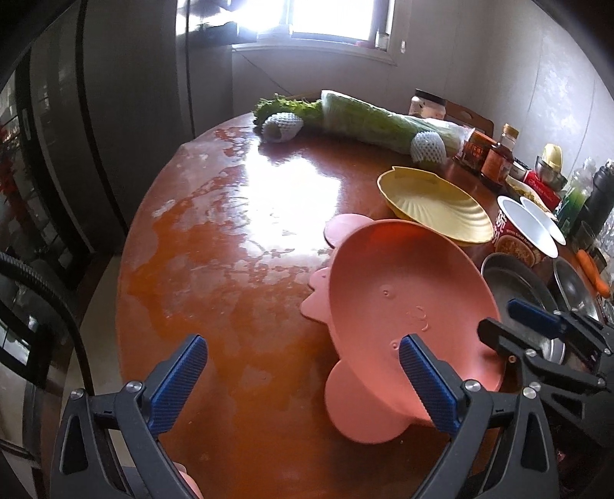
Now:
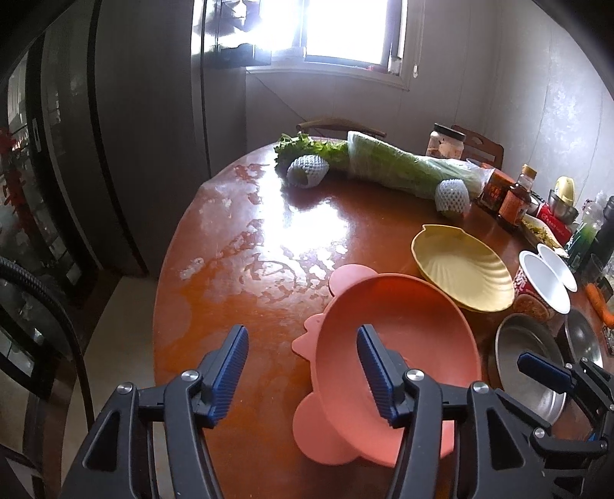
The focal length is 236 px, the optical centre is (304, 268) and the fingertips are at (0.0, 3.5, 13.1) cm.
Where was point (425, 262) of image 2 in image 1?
[396, 199]
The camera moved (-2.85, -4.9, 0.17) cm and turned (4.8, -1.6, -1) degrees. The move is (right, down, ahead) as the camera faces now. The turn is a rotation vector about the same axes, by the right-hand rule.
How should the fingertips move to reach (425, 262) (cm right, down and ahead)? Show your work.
Same point in image 1: (396, 199)
Lens distortion: too large to triangulate
Depth by eye ≈ 24.6 cm
Right of the camera ≈ 13.9 cm
Down from the camera ≈ -0.7 cm
From the fingertips = (right, down, depth) − fingertips = (13.9, -0.7, 24.6) − (0.0, 3.5, 13.1) = (13.9, -4.2, 11.5) cm
Between the fingers? no
